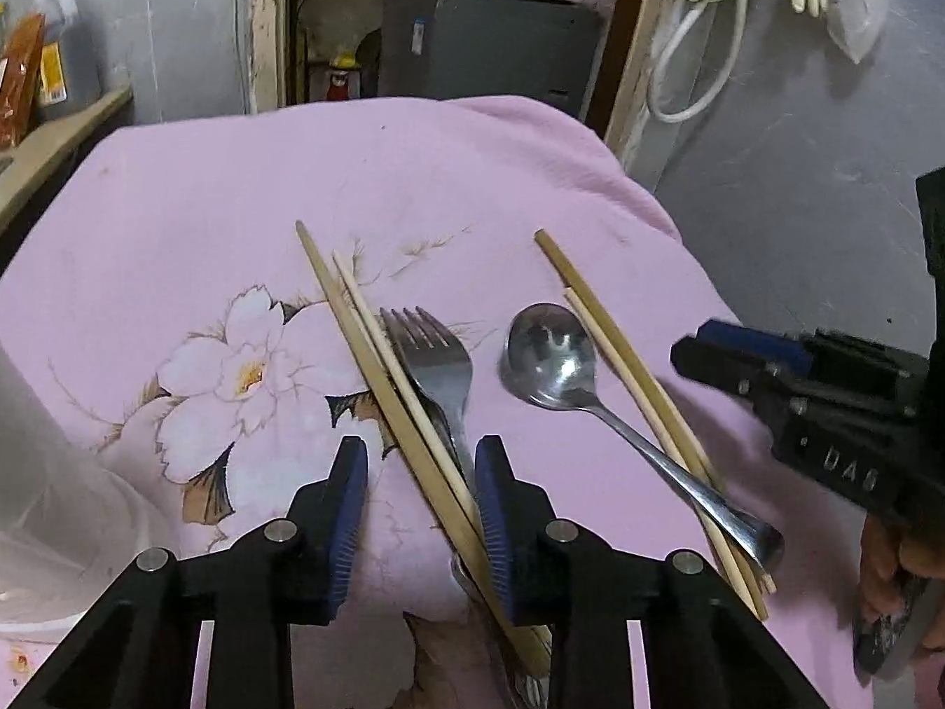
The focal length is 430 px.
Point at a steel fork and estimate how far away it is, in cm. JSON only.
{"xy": [431, 350], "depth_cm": 17.0}
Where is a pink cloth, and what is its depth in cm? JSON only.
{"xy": [203, 204], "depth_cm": 23.8}
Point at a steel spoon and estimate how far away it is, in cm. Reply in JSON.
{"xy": [546, 358], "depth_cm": 16.6}
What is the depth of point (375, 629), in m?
0.106
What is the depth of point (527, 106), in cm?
34.0
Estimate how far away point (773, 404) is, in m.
0.112
